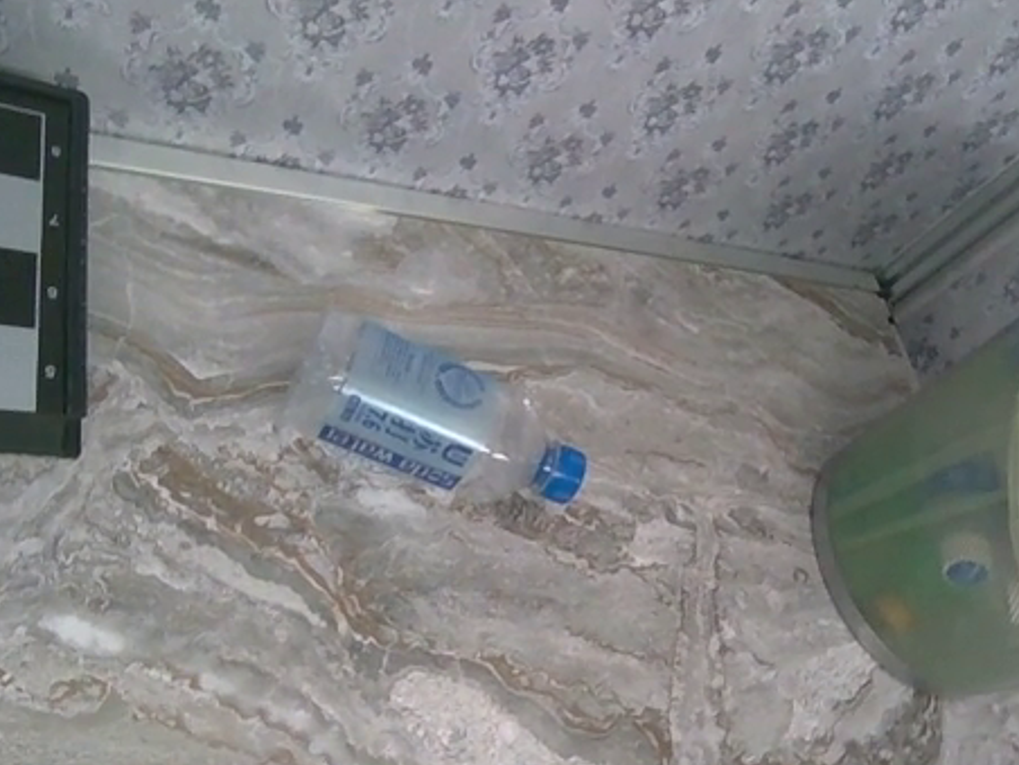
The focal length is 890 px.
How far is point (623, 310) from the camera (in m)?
0.64
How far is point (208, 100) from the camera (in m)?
0.49
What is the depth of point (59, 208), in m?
0.40
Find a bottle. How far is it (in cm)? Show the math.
Position in the image: (377, 393)
Edge pixels: (304, 362), (582, 481)
Apparent size = √((582 - 304)² + (481 - 362)²) = 302 px
Real size ≈ 15.9 cm
Depth = focal length × real size / apparent size = 890 × 15.9 / 302 = 46.9 cm
